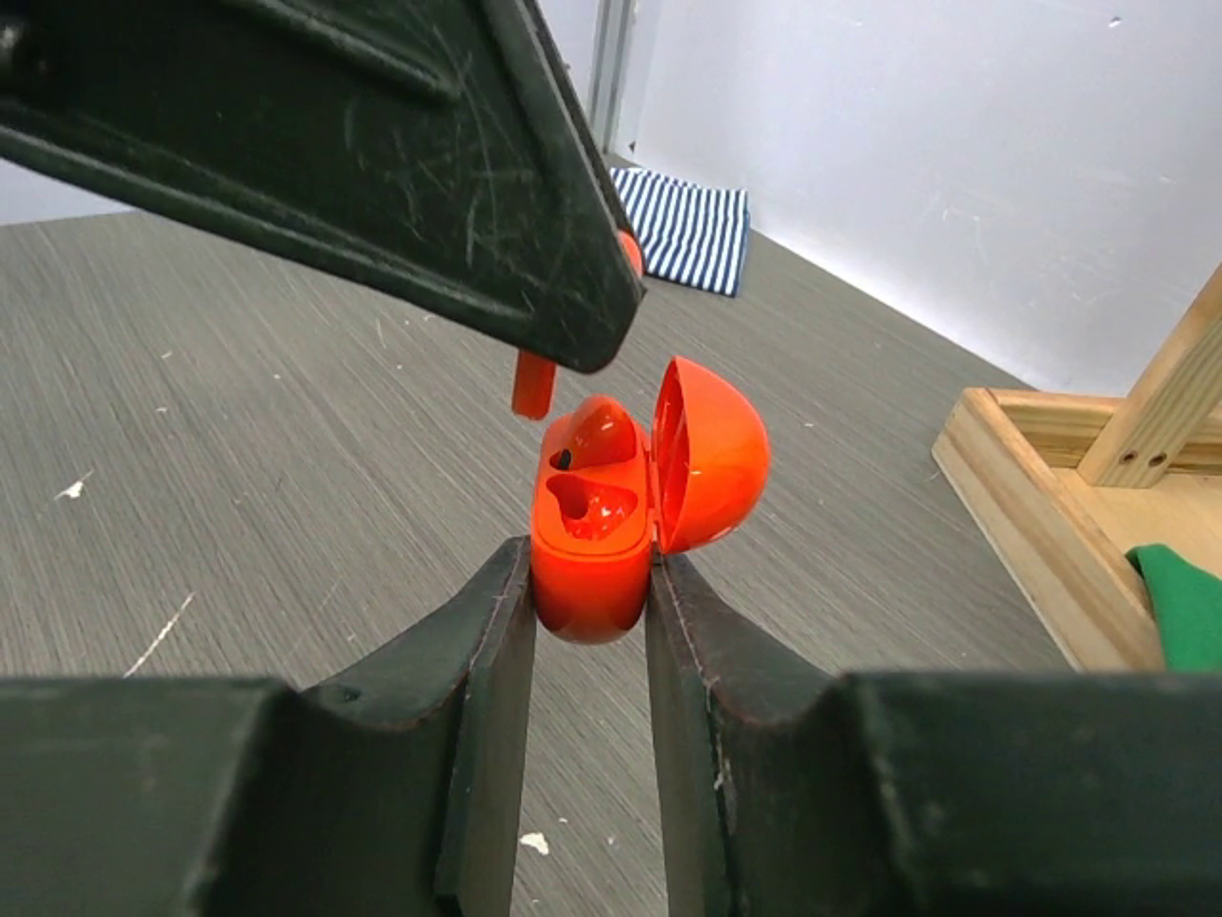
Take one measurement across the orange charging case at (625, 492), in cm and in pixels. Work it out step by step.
Actual span ~ 4.8 cm
Opposite edges: (534, 581), (733, 388)
Span in the image = sqrt((733 - 534)**2 + (581 - 388)**2) = 277 px
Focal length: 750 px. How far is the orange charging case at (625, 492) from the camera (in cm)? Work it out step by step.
Distance = focal length * actual span / span in the image = 750 * 4.8 / 277 = 13.0 cm
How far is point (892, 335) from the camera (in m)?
0.607
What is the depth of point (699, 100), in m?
0.783
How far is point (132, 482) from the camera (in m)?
0.370
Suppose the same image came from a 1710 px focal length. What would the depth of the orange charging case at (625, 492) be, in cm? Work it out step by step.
Distance = focal length * actual span / span in the image = 1710 * 4.8 / 277 = 29.6 cm
